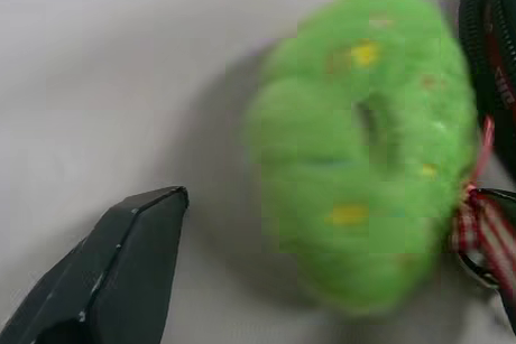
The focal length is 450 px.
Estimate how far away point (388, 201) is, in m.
0.084
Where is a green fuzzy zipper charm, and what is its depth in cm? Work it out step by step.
Position in the image: (362, 113)
Opposite edges: (335, 2), (400, 300)
Size in the image = sqrt((400 - 335)**2 + (300 - 2)**2) = 305 px
Real size ~ 6.9 cm
Depth = focal length * real size / size in the image = 450 * 6.9 / 305 = 10.2 cm
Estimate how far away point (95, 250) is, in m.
0.067
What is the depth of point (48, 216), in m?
0.102
